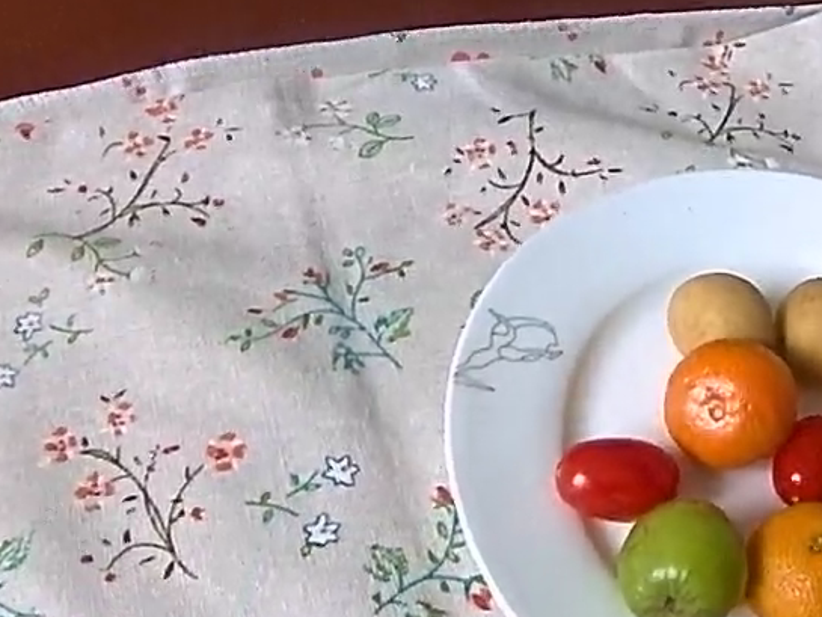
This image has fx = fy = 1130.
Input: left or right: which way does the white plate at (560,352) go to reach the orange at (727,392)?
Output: Right.
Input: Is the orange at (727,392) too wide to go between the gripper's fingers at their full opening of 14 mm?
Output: Yes.
